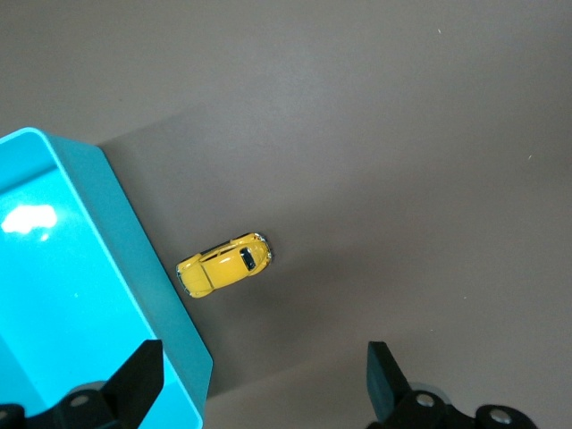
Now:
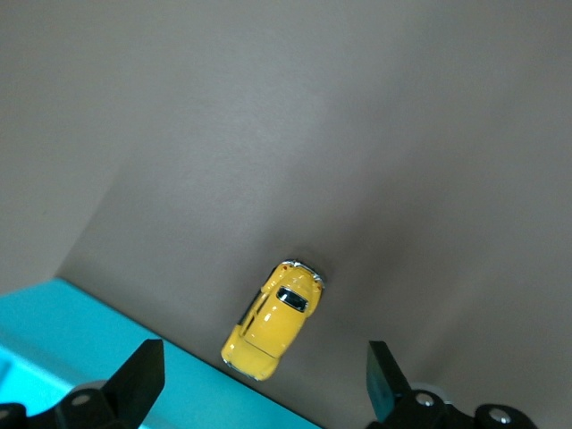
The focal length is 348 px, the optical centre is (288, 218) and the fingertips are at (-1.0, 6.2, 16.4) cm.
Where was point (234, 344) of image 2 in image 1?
[191, 264]
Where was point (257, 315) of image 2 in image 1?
[220, 255]
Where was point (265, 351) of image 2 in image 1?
[210, 280]
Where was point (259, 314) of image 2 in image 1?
[222, 255]
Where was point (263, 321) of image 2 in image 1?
[221, 260]
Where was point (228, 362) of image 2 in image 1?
[178, 272]
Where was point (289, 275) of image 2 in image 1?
[254, 243]
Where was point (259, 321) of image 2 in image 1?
[219, 259]
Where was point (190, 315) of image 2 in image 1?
[173, 229]
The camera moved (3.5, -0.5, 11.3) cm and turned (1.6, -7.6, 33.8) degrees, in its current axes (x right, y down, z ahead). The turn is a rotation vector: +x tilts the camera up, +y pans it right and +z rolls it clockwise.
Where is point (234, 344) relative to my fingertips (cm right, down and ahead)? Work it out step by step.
Match in image 1: (191, 264)
Lens distortion: small
Without the rotation = (191, 264) rotated by (-1.6, 7.6, -33.8) degrees = (280, 305)
Disparity in x = 280 - 234 = 46 px
Pixels from centre = 280 - 288 = -8 px
Depth = (focal length * move right - pixels from centre * move ahead) / disparity = (348 * 3.5 - (-8) * 11.3) / 46 = (1218 - (-90.4)) / 46 = 1308.4 / 46 = 28.4 cm
Right of the camera = (x - centre x) * depth / focal length = (234 - 288) * 28.4 / 348 = -4.4 cm
Down from the camera = (y - centre y) * depth / focal length = (344 - 218) * 28.4 / 348 = 10.3 cm
From the fingertips = (right, down, depth) - fingertips = (-4.4, 10.3, 28.4) - (-1.0, 6.2, 16.4) = (-3.4, 4.1, 12.0) cm
Between the fingers? no
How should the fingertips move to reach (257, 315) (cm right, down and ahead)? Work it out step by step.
Match in image 1: (220, 255)
Lens distortion: small
Without the rotation = (220, 255) rotated by (-1.6, 7.6, -33.8) degrees = (299, 282)
Disparity in x = 299 - 257 = 42 px
Pixels from centre = 299 - 288 = 11 px
Depth = (focal length * move right - pixels from centre * move ahead) / disparity = (348 * 3.5 - 11 * 11.3) / 42 = (1218 - 124.3) / 42 = 1093.7 / 42 = 26.0 cm
Right of the camera = (x - centre x) * depth / focal length = (257 - 288) * 26.0 / 348 = -2.3 cm
Down from the camera = (y - centre y) * depth / focal length = (315 - 218) * 26.0 / 348 = 7.2 cm
From the fingertips = (right, down, depth) - fingertips = (-2.3, 7.2, 26.0) - (-1.0, 6.2, 16.4) = (-1.3, 1.0, 9.6) cm
Between the fingers? no
